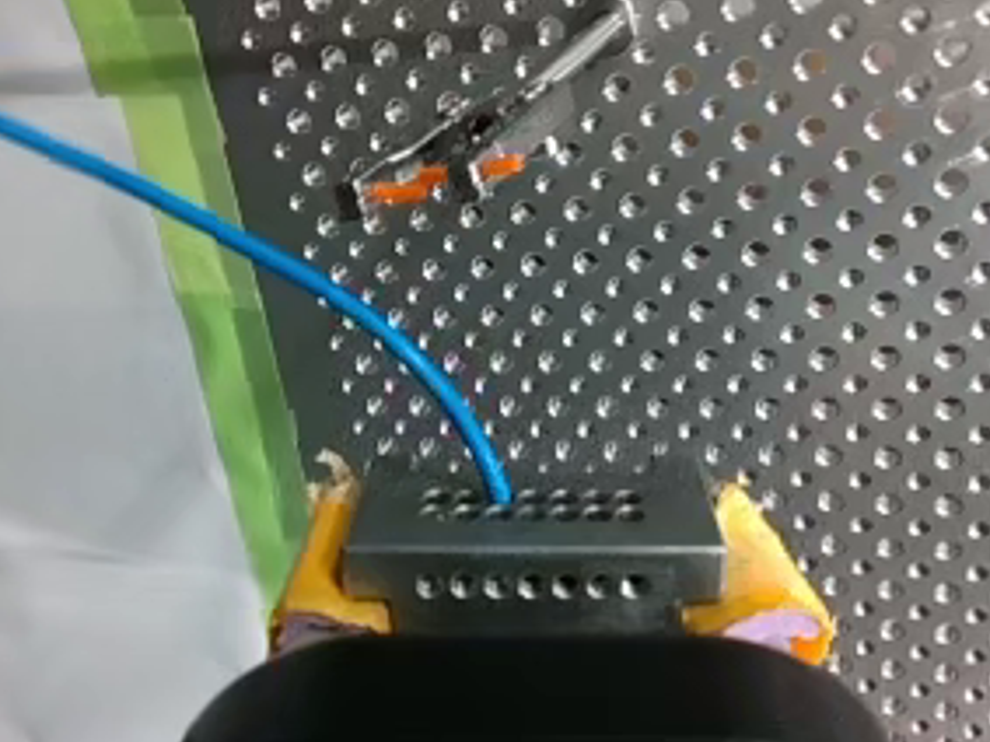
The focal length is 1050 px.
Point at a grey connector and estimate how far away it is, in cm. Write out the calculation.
Location: (533, 526)
Edges: (344, 546), (722, 546)
Size in pixels = 722 - 344 = 378 px
Actual size ≈ 4.0 cm
Depth = focal length * actual size / size in pixels = 1050 * 4.0 / 378 = 11.1 cm
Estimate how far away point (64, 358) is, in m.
0.49
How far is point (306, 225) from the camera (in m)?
0.41
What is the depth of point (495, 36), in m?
0.35
